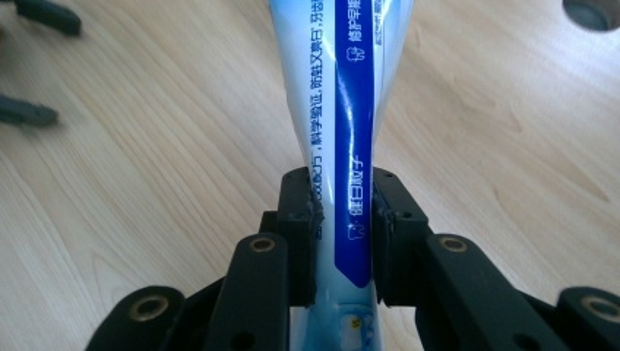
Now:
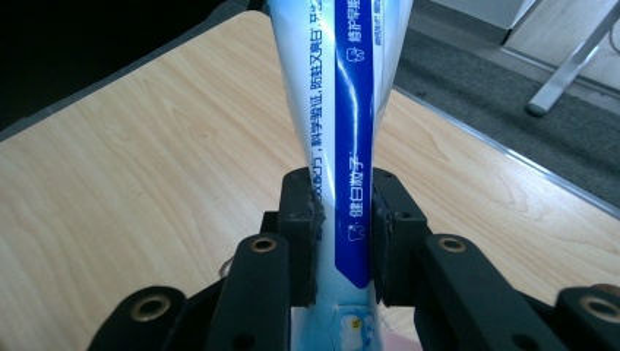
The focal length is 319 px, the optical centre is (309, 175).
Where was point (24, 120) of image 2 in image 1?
out of view
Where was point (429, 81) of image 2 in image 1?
out of view
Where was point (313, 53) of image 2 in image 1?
moved
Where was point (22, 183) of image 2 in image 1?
out of view
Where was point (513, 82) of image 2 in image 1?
out of view
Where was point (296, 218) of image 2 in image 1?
on the gripper
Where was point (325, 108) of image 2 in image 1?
moved
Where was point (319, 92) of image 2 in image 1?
moved
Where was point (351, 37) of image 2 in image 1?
moved
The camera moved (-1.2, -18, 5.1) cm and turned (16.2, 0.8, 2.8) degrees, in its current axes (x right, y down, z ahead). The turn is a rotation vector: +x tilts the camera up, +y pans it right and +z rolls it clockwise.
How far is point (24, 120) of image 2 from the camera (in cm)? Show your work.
Same point in image 1: out of view, so can't triangulate
Depth ≈ 53.9 cm
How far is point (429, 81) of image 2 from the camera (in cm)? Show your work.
Same point in image 1: out of view, so can't triangulate
Depth ≈ 125.0 cm
